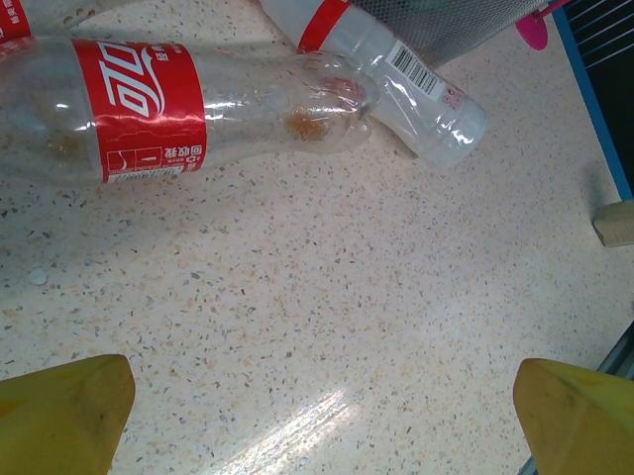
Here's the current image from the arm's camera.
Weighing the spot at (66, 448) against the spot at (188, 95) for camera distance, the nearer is the spot at (66, 448).
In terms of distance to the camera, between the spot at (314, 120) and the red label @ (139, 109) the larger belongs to the spot at (314, 120).
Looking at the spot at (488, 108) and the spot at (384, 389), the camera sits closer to the spot at (384, 389).
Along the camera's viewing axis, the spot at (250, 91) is 18.7 cm out.
